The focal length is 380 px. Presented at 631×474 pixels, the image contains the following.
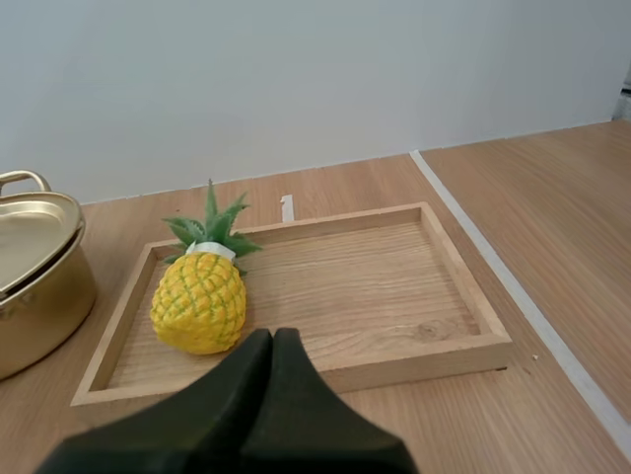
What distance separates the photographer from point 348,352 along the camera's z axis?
0.813 ft

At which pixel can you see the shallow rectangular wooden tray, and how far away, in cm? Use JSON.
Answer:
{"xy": [394, 365], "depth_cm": 22.3}

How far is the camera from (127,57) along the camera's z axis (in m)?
0.391

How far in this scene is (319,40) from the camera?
1.313 feet

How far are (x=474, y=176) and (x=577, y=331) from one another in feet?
0.711

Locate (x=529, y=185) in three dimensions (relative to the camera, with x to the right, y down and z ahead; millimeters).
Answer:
(219, -58, 393)

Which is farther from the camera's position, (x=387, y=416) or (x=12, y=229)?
(x=12, y=229)

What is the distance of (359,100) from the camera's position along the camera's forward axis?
0.442 metres

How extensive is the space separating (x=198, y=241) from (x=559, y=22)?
1.461ft

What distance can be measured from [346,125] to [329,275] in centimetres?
22.5

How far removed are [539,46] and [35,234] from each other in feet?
1.745

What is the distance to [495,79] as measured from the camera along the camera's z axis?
17.43 inches

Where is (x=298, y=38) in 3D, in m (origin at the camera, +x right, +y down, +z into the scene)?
(-0.021, -0.212, 0.396)

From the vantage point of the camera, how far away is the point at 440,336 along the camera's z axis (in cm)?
24.8

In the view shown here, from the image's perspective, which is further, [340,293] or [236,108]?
[236,108]

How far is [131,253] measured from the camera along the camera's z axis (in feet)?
1.266

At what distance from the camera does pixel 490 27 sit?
1.341ft
